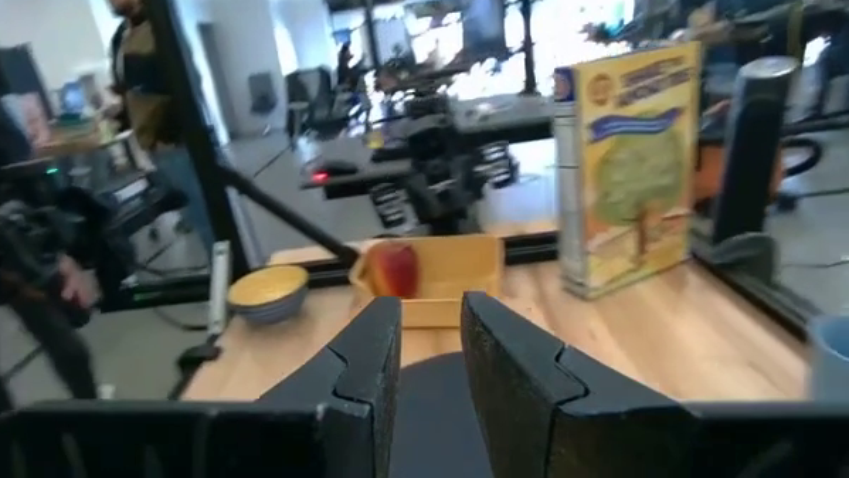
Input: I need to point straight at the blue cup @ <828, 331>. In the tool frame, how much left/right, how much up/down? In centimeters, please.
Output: To line the gripper up with the blue cup @ <828, 331> in its own frame, it should move 35 centimeters right and 16 centimeters down.
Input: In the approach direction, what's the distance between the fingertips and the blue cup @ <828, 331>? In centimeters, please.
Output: For the fingertips to be even with the blue cup @ <828, 331>, the arm must advance 23 centimeters.
